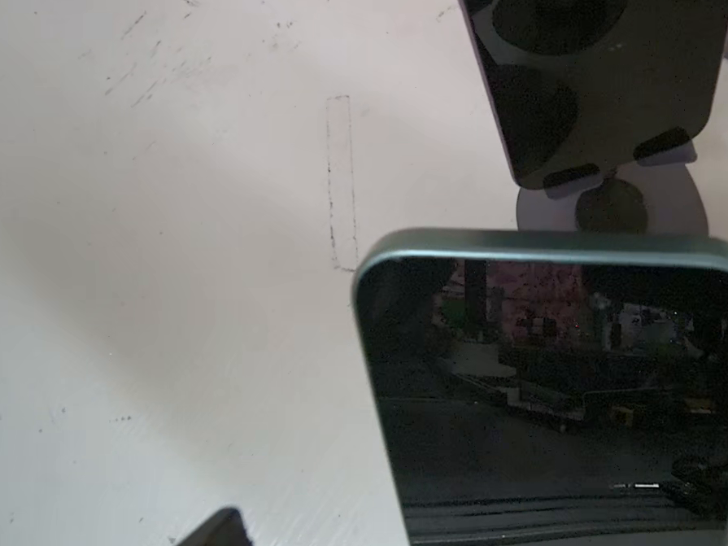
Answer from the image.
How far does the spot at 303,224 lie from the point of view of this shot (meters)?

Approximately 0.282 m

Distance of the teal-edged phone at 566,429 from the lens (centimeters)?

Approximately 10.0 cm

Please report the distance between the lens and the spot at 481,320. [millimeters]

Approximately 93 mm

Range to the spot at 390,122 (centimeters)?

Approximately 28.1 cm

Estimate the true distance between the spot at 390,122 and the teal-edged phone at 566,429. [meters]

Approximately 0.208 m

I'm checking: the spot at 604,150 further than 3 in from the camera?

Yes

